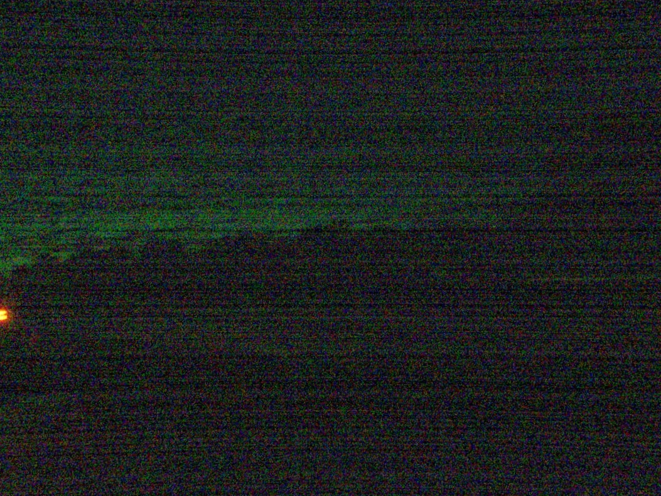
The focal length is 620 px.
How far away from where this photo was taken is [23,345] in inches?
226

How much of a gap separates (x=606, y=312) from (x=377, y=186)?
10994 mm

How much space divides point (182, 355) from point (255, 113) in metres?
13.6

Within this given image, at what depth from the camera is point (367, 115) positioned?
60.2 feet

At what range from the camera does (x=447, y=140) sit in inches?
527

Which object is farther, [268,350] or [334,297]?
[334,297]

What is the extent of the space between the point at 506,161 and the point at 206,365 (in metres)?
12.7

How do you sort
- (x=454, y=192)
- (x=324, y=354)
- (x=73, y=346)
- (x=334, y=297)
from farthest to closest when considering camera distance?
(x=334, y=297) → (x=454, y=192) → (x=73, y=346) → (x=324, y=354)

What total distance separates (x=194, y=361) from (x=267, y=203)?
41.3 ft

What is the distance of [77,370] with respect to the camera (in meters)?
7.99

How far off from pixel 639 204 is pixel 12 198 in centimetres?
3445

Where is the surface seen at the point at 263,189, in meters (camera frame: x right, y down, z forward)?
(-2.30, -1.93, 21.16)

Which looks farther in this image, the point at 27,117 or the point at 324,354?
the point at 27,117

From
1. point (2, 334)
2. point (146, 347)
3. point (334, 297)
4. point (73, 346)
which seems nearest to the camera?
point (2, 334)

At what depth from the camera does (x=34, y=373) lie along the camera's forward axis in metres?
5.74

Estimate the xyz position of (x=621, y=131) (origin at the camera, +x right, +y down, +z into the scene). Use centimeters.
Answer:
(1859, -714, 3908)

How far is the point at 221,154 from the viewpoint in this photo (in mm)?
26635

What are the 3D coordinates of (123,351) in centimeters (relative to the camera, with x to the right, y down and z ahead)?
(-327, 158, 983)

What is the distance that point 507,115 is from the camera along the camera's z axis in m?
18.8

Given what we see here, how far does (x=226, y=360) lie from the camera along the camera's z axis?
30.3 feet

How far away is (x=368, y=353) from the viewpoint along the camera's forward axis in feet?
20.5

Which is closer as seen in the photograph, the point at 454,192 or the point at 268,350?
the point at 268,350

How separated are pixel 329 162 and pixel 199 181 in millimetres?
5760
